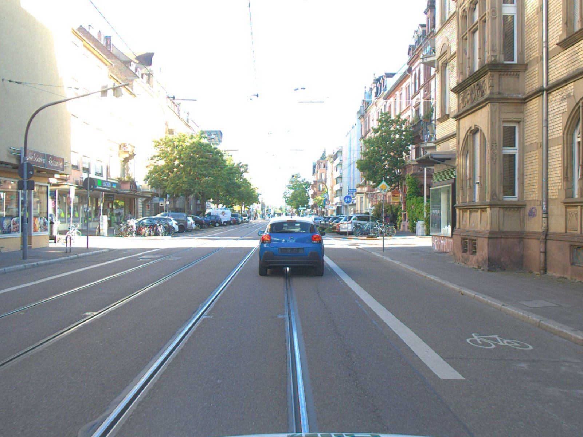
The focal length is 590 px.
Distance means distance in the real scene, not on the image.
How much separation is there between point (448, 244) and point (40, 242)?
18043mm

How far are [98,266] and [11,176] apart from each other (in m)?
8.18

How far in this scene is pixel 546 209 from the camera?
49.6 feet

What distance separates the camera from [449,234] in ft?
77.8

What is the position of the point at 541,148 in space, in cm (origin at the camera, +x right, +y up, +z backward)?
(659, 175, -1537)

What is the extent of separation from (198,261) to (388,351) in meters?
14.1

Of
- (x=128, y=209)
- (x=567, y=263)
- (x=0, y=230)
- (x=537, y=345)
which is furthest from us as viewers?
(x=128, y=209)

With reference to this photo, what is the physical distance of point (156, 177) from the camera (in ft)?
200

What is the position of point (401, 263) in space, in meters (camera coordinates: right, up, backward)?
(3.61, -1.42, -19.23)

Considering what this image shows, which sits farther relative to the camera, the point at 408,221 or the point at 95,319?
the point at 408,221

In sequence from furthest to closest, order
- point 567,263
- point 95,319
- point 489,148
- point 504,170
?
point 504,170
point 489,148
point 567,263
point 95,319

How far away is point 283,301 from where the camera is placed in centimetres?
1074

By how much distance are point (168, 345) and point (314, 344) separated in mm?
1743

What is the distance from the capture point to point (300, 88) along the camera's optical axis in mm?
21343

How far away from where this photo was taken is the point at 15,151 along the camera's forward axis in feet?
74.5

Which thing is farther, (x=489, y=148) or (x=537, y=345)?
(x=489, y=148)

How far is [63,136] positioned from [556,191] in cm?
2183

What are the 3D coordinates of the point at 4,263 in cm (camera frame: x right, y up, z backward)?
(-927, -138, -1920)

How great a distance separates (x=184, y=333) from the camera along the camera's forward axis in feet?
25.6

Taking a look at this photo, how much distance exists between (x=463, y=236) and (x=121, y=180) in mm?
49165

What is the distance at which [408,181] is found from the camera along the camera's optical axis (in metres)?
48.6

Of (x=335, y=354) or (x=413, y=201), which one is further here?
(x=413, y=201)

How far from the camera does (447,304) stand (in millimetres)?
10612
